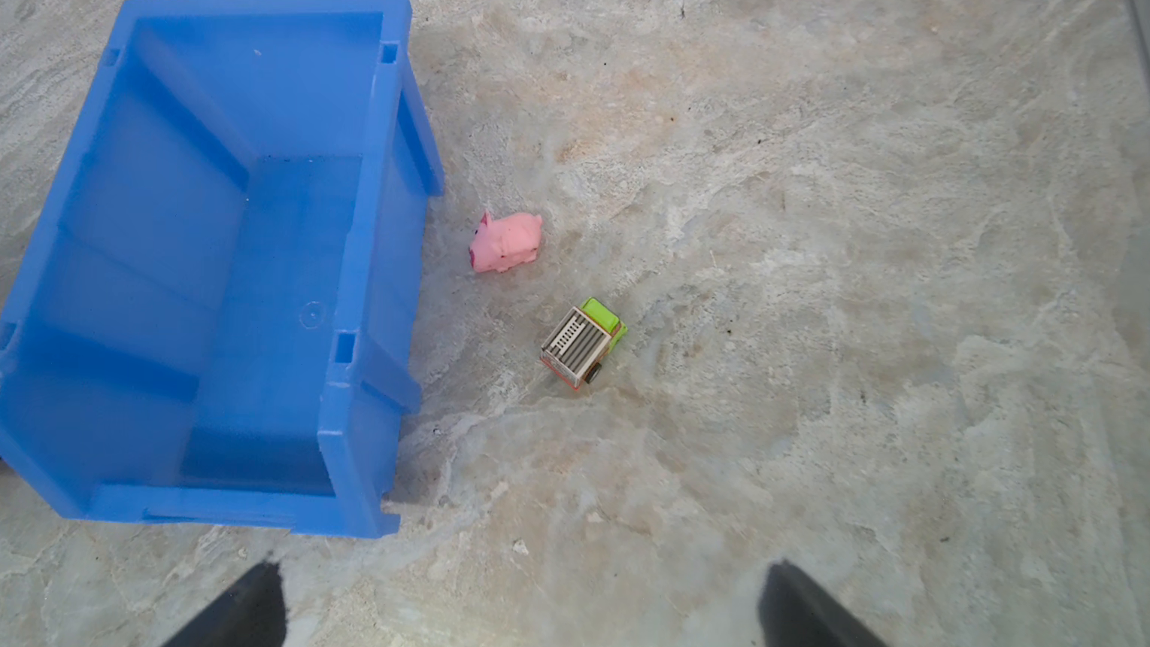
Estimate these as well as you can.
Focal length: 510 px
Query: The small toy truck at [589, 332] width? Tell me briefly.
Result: My estimate is 2.9 cm.
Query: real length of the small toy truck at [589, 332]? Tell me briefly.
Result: 4.4 cm end to end.
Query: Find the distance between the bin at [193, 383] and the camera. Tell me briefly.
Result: Maybe 30.3 cm.
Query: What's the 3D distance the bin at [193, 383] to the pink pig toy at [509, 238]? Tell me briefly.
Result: It comes to 20.5 cm.
